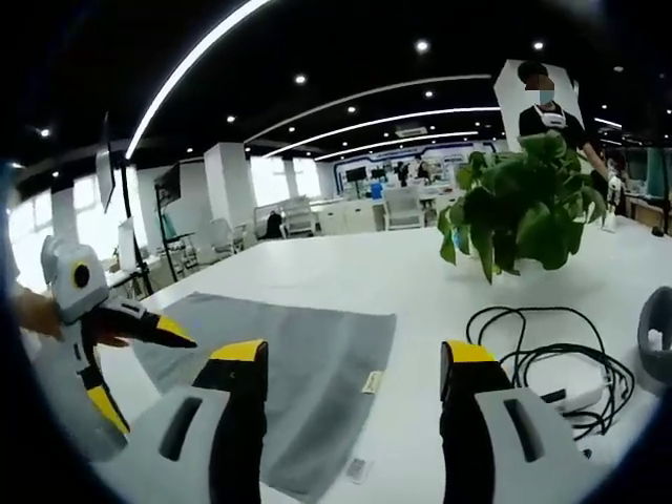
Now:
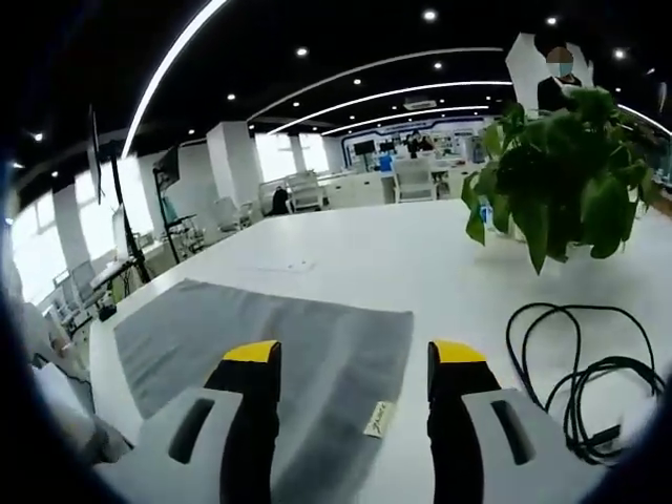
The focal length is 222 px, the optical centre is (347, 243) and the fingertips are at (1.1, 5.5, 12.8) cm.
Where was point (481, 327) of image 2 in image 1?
[449, 324]
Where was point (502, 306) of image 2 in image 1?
[466, 309]
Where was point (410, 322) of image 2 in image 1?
[394, 322]
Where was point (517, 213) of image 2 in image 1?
[475, 239]
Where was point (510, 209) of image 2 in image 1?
[470, 236]
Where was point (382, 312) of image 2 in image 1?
[371, 315]
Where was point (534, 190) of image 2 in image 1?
[490, 220]
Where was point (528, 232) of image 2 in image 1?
[482, 253]
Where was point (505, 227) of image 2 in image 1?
[467, 249]
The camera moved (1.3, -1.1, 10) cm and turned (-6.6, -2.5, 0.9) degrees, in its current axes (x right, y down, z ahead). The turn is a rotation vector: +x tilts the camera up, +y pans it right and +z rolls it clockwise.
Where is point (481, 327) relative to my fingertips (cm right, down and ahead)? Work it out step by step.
Same point in image 1: (449, 324)
Lens distortion: too large to triangulate
Depth ≈ 22.9 cm
Right of the camera ≈ 16.9 cm
Down from the camera ≈ 10.5 cm
From the fingertips = (right, down, depth) - fingertips = (16.9, 10.5, 22.9) - (1.1, 5.5, 12.8) = (15.8, 5.0, 10.1) cm
Would the fingertips close on that exact spot? no
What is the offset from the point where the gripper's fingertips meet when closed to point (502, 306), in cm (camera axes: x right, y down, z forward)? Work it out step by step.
Same point in image 1: (466, 309)
Lens distortion: too large to triangulate
Depth ≈ 24.8 cm
Right of the camera ≈ 21.8 cm
Down from the camera ≈ 8.8 cm
From the fingertips = (right, down, depth) - fingertips = (21.8, 8.8, 24.8) - (1.1, 5.5, 12.8) = (20.7, 3.3, 12.0) cm
Would the fingertips close on that exact spot? no
